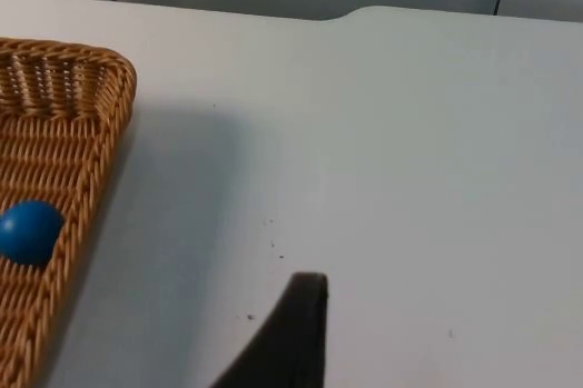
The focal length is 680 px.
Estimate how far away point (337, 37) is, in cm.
63.8
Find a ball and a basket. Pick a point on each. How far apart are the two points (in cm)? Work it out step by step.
Ball: at (28, 234), depth ≈ 44.8 cm
Basket: at (67, 143), depth ≈ 53.7 cm
Gap in the image plane ≈ 6.0 cm
Depth gap = 53.7 - 44.8 = 8.9 cm
Total distance = sqrt(gap in the image plane^2 + depth gap^2) = sqrt(6.0^2 + 8.9^2) = 10.7 cm
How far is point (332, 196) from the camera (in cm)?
52.9
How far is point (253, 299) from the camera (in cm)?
47.5
